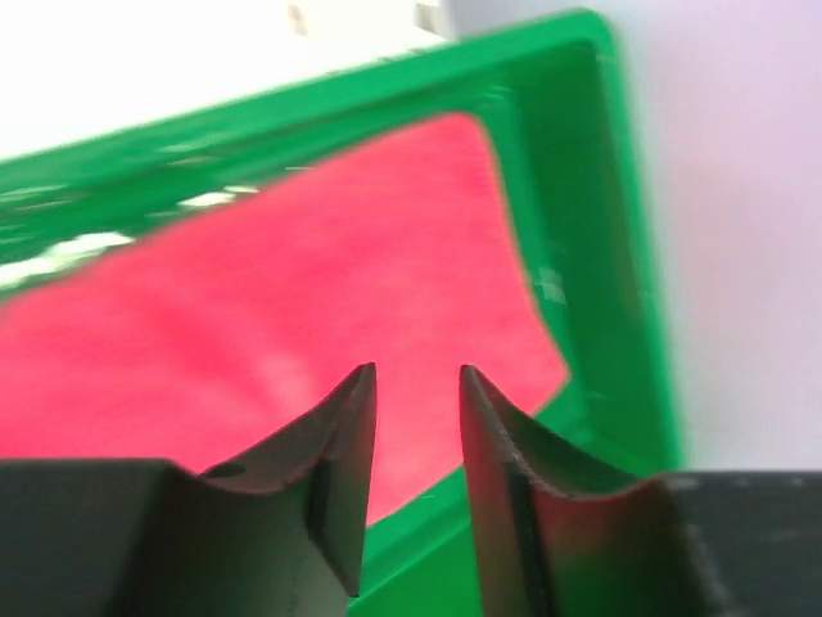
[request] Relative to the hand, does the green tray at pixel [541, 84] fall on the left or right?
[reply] right
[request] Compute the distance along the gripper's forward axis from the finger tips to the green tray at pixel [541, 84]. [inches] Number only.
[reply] 6.2
